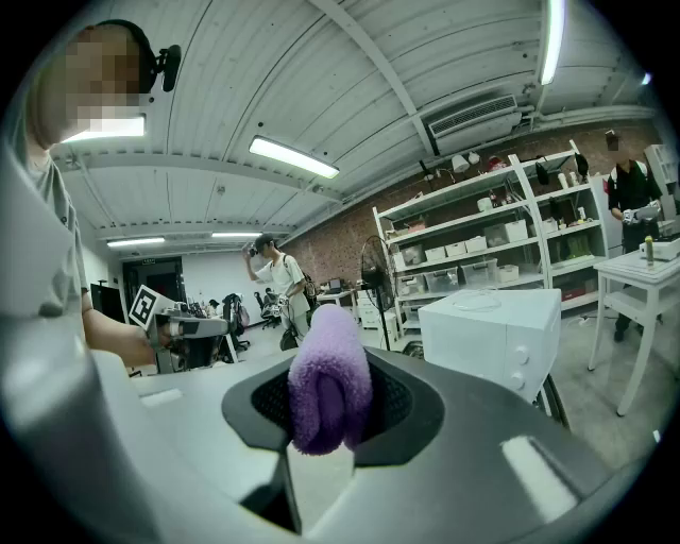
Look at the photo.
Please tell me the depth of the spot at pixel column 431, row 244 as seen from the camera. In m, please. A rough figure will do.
2.3 metres.
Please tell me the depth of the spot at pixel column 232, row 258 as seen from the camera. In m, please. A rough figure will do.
4.5 metres.
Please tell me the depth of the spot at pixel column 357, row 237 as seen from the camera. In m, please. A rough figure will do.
3.3 metres.
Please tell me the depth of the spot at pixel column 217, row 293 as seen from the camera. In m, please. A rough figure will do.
4.1 metres.
